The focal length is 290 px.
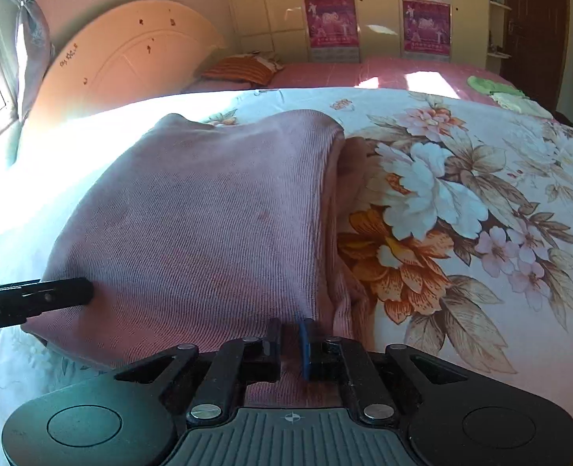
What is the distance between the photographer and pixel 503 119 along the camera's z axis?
0.320m

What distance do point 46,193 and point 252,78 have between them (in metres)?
1.382

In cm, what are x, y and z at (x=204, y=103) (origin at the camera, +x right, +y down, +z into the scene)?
(-14.5, -23.2, 47.2)

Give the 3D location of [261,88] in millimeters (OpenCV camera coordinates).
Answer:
(-142, -813, 1503)

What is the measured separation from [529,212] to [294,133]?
22.6cm

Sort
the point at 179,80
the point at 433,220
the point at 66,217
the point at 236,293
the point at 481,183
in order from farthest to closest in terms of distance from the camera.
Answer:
1. the point at 179,80
2. the point at 66,217
3. the point at 481,183
4. the point at 433,220
5. the point at 236,293

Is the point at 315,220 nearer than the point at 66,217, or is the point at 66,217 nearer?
the point at 315,220

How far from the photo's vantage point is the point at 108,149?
1.375 ft

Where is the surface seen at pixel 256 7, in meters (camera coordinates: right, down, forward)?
(-0.260, -1.865, 1.891)

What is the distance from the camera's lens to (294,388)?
11.6 centimetres

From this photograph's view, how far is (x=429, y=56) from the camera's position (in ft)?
6.219

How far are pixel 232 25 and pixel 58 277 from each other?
2568mm

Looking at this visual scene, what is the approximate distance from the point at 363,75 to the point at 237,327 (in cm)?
157.3

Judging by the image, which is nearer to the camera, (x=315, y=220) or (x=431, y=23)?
(x=315, y=220)

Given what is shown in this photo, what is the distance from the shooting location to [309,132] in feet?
0.764

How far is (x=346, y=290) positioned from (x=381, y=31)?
2483 mm

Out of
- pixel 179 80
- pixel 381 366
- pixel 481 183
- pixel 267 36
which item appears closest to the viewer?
pixel 381 366

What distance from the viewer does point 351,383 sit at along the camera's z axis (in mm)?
66

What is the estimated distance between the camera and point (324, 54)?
2117mm

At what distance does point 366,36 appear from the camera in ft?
6.319

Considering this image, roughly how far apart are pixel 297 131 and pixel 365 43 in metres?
2.351

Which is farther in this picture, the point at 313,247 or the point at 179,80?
the point at 179,80

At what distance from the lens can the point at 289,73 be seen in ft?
5.391
